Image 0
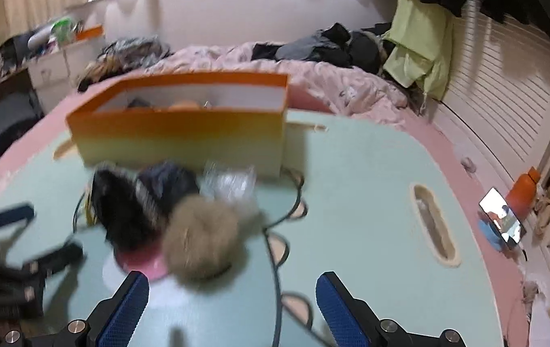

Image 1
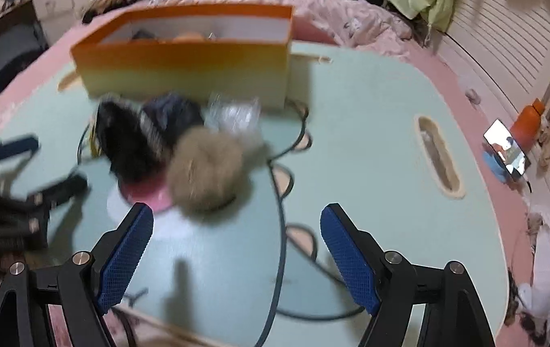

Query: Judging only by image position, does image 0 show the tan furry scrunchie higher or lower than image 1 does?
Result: lower
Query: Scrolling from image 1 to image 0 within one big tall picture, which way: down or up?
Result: up
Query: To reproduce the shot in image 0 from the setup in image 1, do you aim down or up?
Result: up
